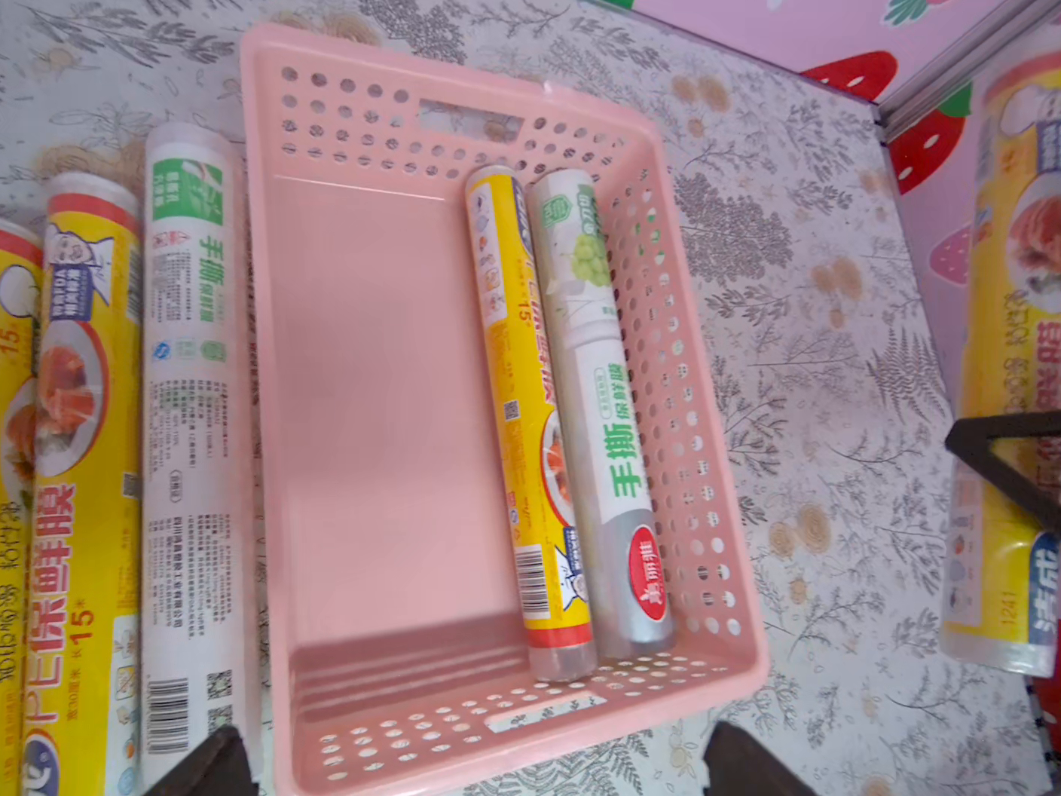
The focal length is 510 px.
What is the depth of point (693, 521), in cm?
31.5
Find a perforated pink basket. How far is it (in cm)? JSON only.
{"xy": [411, 705], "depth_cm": 28.0}
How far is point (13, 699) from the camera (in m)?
0.21
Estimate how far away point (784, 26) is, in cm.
53.0
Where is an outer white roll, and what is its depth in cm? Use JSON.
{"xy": [200, 595], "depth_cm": 22.2}
